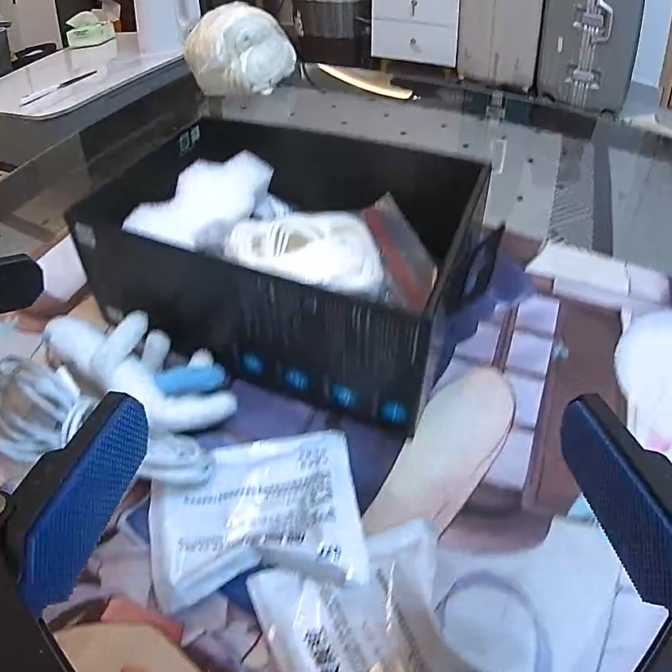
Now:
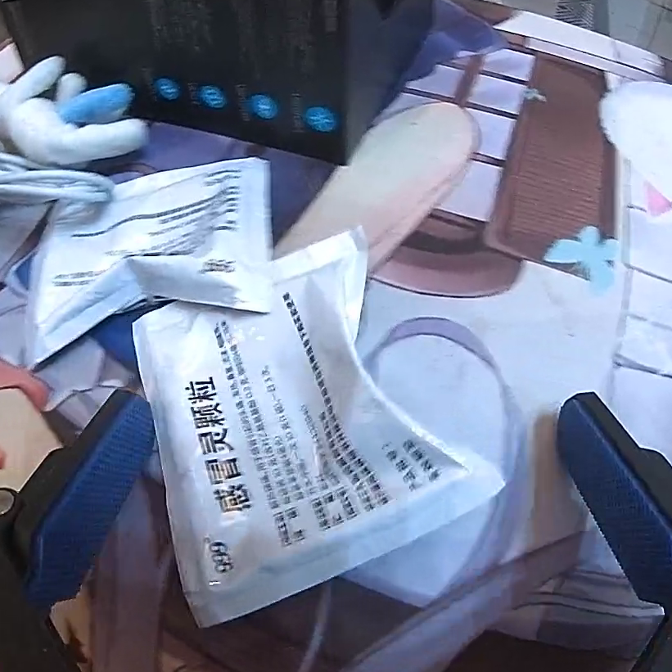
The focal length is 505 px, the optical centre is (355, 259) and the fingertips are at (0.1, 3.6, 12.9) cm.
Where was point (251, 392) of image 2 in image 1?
[354, 639]
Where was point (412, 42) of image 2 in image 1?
[463, 316]
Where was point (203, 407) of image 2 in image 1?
[319, 650]
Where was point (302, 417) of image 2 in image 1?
[394, 656]
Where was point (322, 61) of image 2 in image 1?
[402, 377]
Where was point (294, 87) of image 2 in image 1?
[375, 389]
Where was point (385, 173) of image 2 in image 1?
[442, 447]
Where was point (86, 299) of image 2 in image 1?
[216, 567]
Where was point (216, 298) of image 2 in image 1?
[328, 574]
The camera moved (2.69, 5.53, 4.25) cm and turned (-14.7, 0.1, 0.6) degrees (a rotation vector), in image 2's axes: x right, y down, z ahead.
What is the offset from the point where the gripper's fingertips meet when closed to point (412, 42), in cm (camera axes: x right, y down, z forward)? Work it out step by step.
Same point in image 1: (463, 316)
Lens distortion: too large to triangulate
Depth by eye ≈ 20.4 cm
Right of the camera ≈ 2.5 cm
Down from the camera ≈ -9.5 cm
From the fingertips = (right, down, depth) - fingertips = (2.5, -9.5, 20.4) - (0.1, 3.6, 12.9) = (2.4, -13.1, 7.5) cm
If I closed now, would that point be between the fingertips? no
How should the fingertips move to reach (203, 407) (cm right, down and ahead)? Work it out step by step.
Same point in image 1: (319, 650)
Lens distortion: large, but it mostly cancels out here
Corrected for the turn = (319, 650) rotated by (14.7, -0.1, -0.6) degrees = (326, 474)
Parallax in x = 326 - 203 = 123 px
Pixels from centre = 326 - 355 = -29 px
Depth = (focal length · move right - pixels from centre · move ahead) / parallax = (505 · 2.69 - (-29) · 4.25) / 123 = (1358.45 - (-123.25)) / 123 = 1481.7 / 123 = 12.0 cm
Right of the camera ≈ -3.9 cm
Down from the camera ≈ 3.7 cm
From the fingertips = (right, down, depth) - fingertips = (-3.9, 3.7, 12.0) - (0.1, 3.6, 12.9) = (-4.0, 0.1, -0.9) cm
If I closed now, would that point be between the fingertips? maybe
